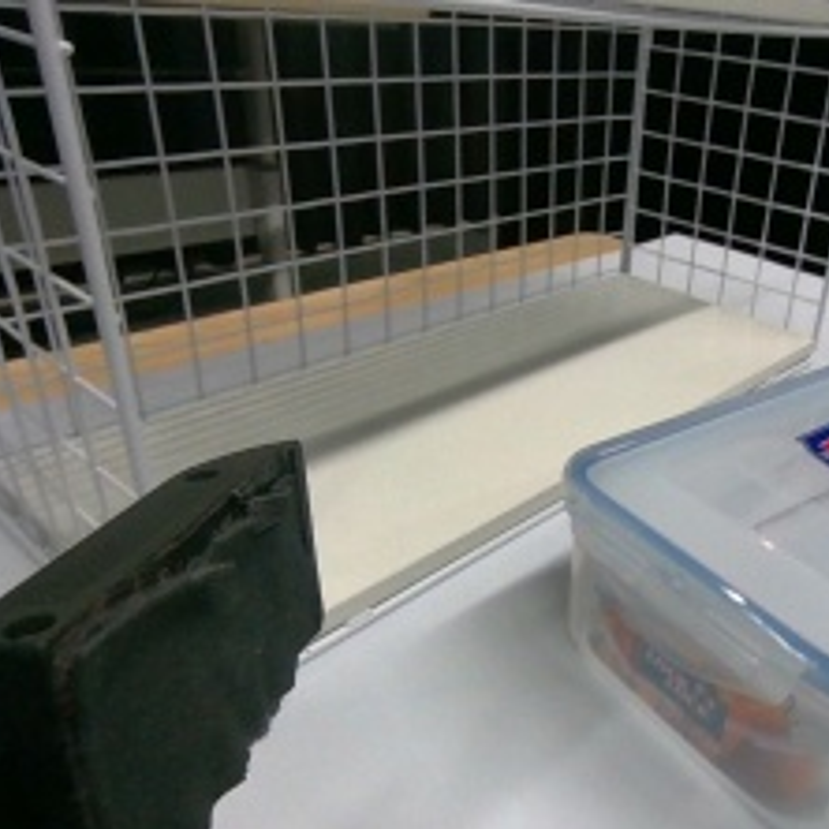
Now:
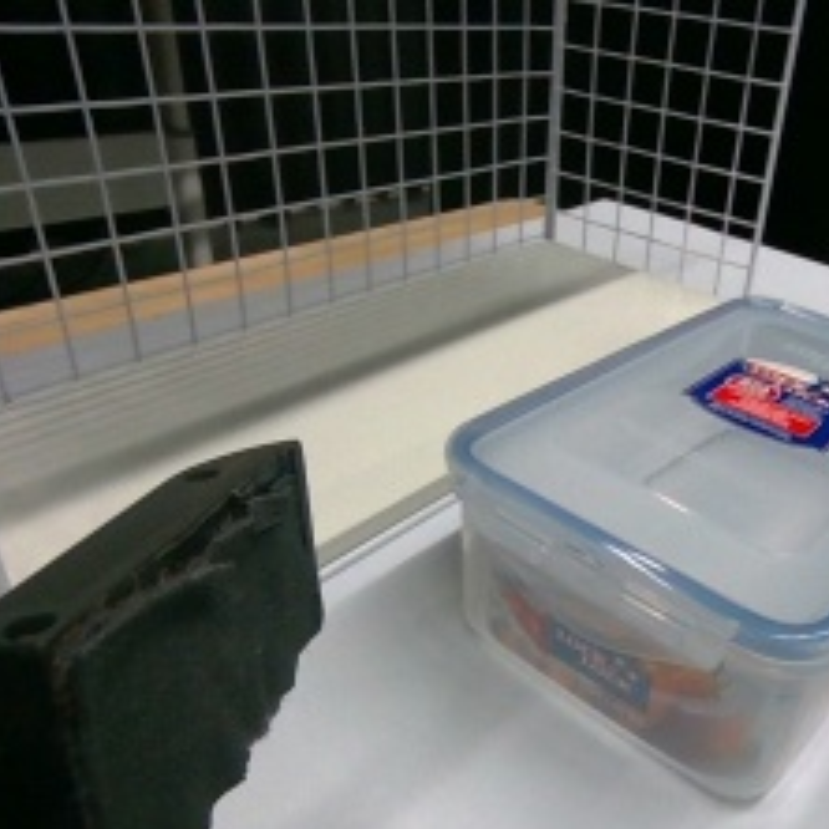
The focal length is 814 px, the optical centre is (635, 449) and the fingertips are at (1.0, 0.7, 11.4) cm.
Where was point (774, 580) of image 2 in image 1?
out of view
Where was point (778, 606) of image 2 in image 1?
out of view
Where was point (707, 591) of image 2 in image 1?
[785, 630]
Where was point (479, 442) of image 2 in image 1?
[594, 468]
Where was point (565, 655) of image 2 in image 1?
[653, 676]
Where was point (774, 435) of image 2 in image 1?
out of view
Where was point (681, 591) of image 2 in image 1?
[759, 626]
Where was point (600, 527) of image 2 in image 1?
[694, 558]
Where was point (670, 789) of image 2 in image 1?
[738, 823]
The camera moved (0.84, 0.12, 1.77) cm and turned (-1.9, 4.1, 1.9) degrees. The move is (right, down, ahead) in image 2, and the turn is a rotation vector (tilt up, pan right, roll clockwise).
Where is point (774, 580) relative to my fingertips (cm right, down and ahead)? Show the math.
In image 1: out of view, so can't triangulate
Estimated depth ≈ 20.0 cm
Right of the camera = (x − centre x) × depth ÷ focal length = (774 − 635) × 20.0 ÷ 814 = 3.4 cm
Down from the camera = (y − centre y) × depth ÷ focal length = (580 − 449) × 20.0 ÷ 814 = 3.2 cm
From the fingertips = (right, down, depth) − fingertips = (3.4, 3.2, 20.0) − (1.0, 0.7, 11.4) = (2.4, 2.5, 8.6) cm
Between the fingers? no
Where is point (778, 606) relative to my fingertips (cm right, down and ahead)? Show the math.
In image 1: out of view, so can't triangulate
Estimated depth ≈ 19.2 cm
Right of the camera = (x − centre x) × depth ÷ focal length = (778 − 635) × 19.2 ÷ 814 = 3.4 cm
Down from the camera = (y − centre y) × depth ÷ focal length = (606 − 449) × 19.2 ÷ 814 = 3.7 cm
From the fingertips = (right, down, depth) − fingertips = (3.4, 3.7, 19.2) − (1.0, 0.7, 11.4) = (2.4, 3.0, 7.8) cm
Between the fingers? no
